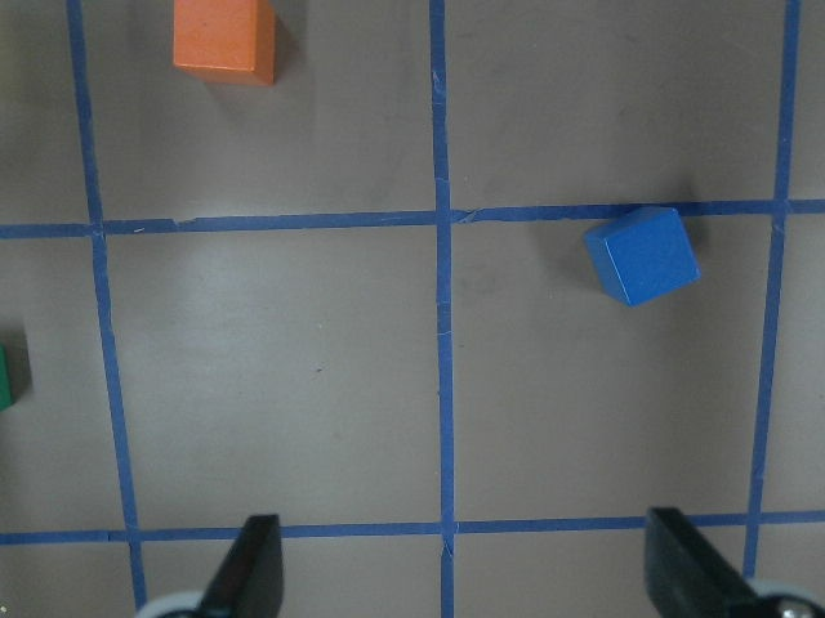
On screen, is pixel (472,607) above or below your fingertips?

In the picture, pixel (472,607) is below the fingertips.

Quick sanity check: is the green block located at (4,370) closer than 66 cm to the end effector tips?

Yep.

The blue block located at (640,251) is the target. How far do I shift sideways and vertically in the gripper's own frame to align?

It's 12.8 cm right and 6.9 cm up.

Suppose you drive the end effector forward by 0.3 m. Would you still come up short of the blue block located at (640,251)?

Nope.

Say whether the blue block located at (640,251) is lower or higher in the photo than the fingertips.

The blue block located at (640,251) is higher in the photo.

